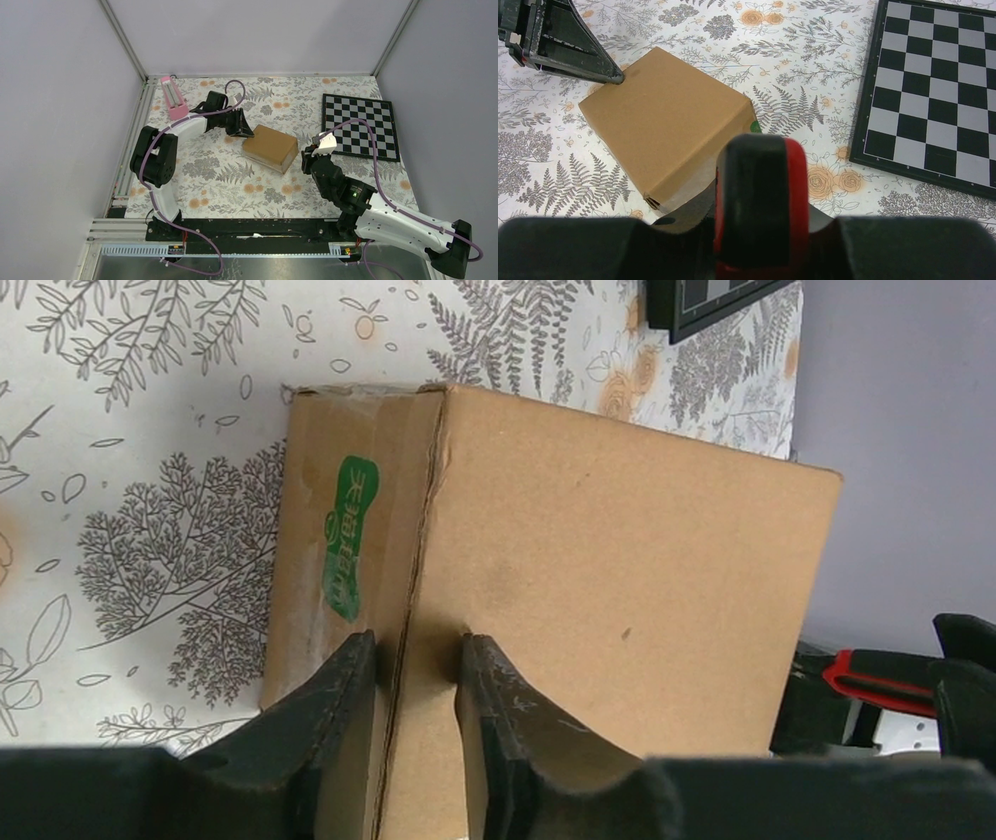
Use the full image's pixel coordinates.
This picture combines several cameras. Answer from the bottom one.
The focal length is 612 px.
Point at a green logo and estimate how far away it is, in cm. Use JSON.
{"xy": [346, 537], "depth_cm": 16.9}
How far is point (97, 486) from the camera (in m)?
0.167
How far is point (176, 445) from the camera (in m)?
0.180
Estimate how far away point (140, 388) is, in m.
0.170
